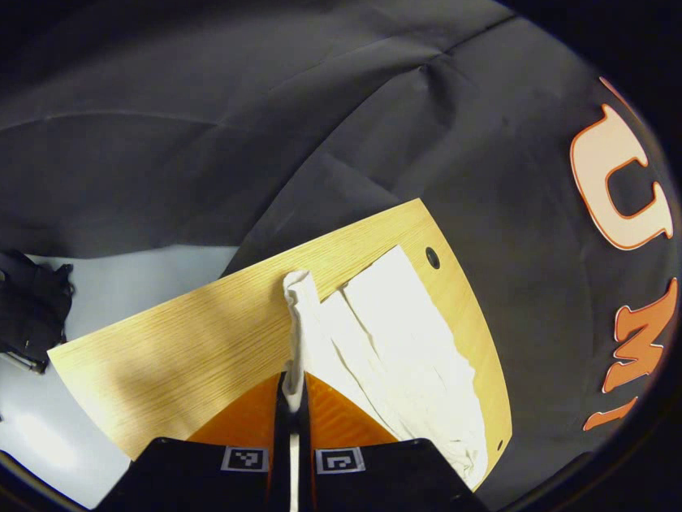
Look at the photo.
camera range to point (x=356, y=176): 63 centimeters
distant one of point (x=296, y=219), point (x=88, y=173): Point (x=296, y=219)
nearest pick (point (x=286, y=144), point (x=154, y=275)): Point (x=286, y=144)
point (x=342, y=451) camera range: 6 centimeters
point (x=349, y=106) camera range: 48 centimeters
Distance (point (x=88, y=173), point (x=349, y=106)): 58 centimeters
